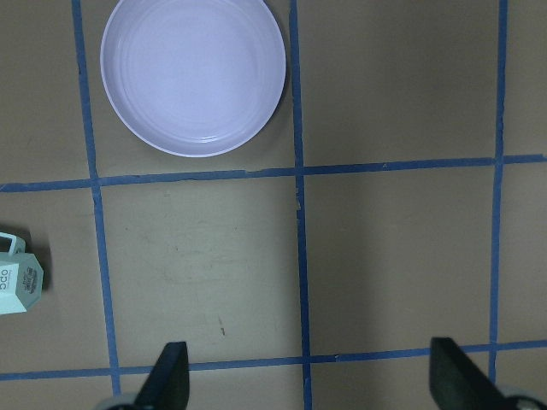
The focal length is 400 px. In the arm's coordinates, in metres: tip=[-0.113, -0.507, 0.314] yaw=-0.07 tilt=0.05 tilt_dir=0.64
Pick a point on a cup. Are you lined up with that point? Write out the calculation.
Cup: at (21, 272)
Where the gripper would land: (278, 232)
Error right in the image ≈ -0.282 m
Error up in the image ≈ -0.032 m
Image right, in the arm's axes = (cos(yaw), sin(yaw)) = (cos(-0.07), sin(-0.07)) = (0.998, -0.070)
Image up, in the arm's axes = (-sin(yaw), cos(yaw)) = (0.070, 0.998)
Move = error right * image right + error up * image up = -0.282 * (0.998, -0.070) + (-0.032) * (0.070, 0.998) = (-0.284, -0.012) m
Target = tip + move = (-0.113, -0.507) + (-0.284, -0.012) = (-0.397, -0.519) m
Distance to move = sqrt((-0.284)^2 + (-0.012)^2) = 0.284 m
Lined up (within 0.02 m)? 0.284 >= 0.02, so no
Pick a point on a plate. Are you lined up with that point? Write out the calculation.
Plate: at (192, 68)
Where the gripper would land: (278, 232)
Error right in the image ≈ -0.095 m
Error up in the image ≈ 0.191 m
Image right, in the arm's axes = (cos(yaw), sin(yaw)) = (cos(-0.07), sin(-0.07)) = (0.998, -0.070)
Image up, in the arm's axes = (-sin(yaw), cos(yaw)) = (0.070, 0.998)
Move = error right * image right + error up * image up = -0.095 * (0.998, -0.070) + 0.191 * (0.070, 0.998) = (-0.081, 0.197) m
Target = tip + move = (-0.113, -0.507) + (-0.081, 0.197) = (-0.194, -0.310) m
Distance to move = sqrt((-0.081)^2 + 0.197^2) = 0.213 m
Lined up (within 0.02 m)? 0.213 >= 0.02, so no
